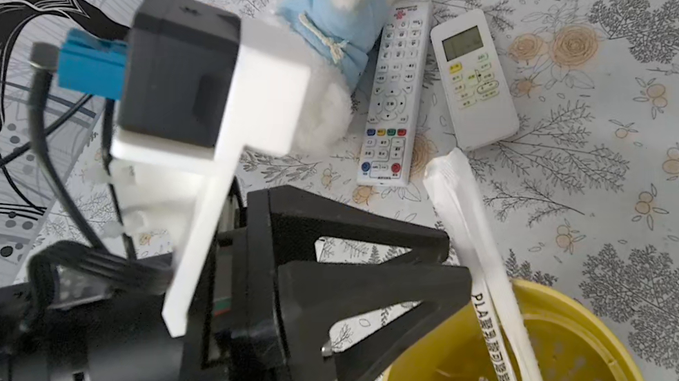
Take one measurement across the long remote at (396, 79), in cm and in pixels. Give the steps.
Real span ≈ 17.6 cm
Edges: (381, 184), (408, 3)
Span in the image = √((408 - 381)² + (184 - 3)²) = 183 px
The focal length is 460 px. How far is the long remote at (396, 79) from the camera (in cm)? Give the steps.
Depth = focal length · real span / span in the image = 460 · 17.6 / 183 = 44.2 cm
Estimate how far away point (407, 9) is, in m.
0.465
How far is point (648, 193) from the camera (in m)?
0.343
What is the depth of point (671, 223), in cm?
33.1
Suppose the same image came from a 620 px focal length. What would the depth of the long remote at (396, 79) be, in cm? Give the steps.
Depth = focal length · real span / span in the image = 620 · 17.6 / 183 = 59.6 cm
